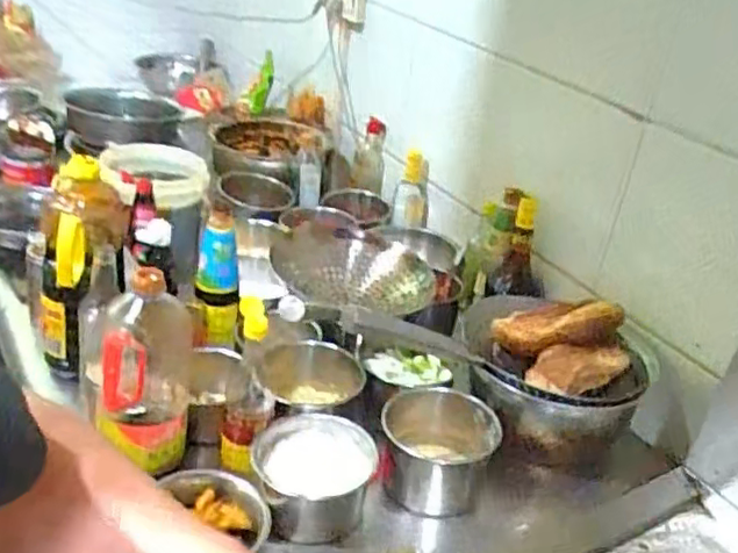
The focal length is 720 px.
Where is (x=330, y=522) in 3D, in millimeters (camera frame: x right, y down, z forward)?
(-46, 296, 858)

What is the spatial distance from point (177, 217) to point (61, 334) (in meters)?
0.36

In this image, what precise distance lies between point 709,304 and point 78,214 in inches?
37.50

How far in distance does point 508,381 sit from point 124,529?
2.172 feet

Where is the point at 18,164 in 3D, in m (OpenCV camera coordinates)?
(-0.695, -0.222, 1.468)

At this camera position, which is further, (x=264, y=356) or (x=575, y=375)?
(x=264, y=356)

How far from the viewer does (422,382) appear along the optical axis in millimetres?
1039

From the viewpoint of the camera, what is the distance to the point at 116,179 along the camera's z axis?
4.215 feet

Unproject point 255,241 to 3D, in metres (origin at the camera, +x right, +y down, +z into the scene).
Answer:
(-0.215, -0.067, 1.377)

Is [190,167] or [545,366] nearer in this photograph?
[545,366]

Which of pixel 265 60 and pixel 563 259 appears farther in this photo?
pixel 265 60

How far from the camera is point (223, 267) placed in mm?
1084

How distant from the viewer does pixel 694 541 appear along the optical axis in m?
0.94

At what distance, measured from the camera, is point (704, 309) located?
113.0cm

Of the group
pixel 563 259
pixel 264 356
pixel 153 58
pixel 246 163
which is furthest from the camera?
pixel 153 58

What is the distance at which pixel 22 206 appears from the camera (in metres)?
1.43

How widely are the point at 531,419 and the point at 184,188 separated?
74.0 cm

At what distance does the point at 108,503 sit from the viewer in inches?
14.95

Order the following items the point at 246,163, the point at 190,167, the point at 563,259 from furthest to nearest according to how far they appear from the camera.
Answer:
the point at 246,163, the point at 190,167, the point at 563,259

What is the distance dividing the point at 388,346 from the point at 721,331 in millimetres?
535

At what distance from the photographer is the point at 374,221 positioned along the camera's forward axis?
1.47m

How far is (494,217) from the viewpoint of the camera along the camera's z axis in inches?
48.77

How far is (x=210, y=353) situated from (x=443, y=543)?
1.411 ft
